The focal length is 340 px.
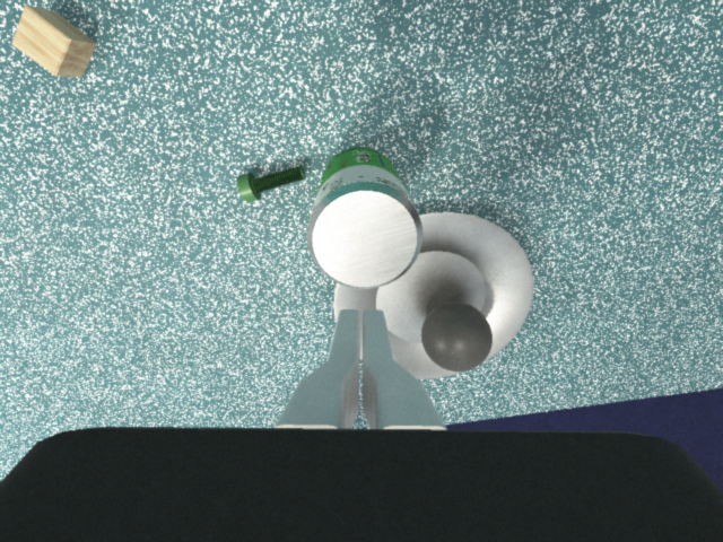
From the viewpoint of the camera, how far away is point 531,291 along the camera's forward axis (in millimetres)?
336

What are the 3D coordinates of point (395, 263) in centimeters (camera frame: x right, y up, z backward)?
(2.0, 0.4, -19.7)

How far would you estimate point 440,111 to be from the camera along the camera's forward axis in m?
0.271

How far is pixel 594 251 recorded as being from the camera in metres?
0.335

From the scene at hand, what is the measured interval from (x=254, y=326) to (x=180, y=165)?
17.4 centimetres

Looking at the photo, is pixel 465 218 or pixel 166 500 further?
pixel 465 218

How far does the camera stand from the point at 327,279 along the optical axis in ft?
1.120

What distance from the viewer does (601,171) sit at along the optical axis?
297 mm

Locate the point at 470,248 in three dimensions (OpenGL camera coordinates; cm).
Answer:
(10.2, 2.1, -32.0)

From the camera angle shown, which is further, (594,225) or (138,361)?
(138,361)

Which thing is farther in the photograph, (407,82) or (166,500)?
(407,82)

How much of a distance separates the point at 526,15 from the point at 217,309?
0.366 metres

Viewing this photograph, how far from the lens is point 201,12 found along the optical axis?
0.237m

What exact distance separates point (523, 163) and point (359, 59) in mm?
159

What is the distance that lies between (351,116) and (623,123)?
0.727 ft

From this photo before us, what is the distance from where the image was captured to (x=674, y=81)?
265mm

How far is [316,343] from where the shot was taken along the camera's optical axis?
381mm
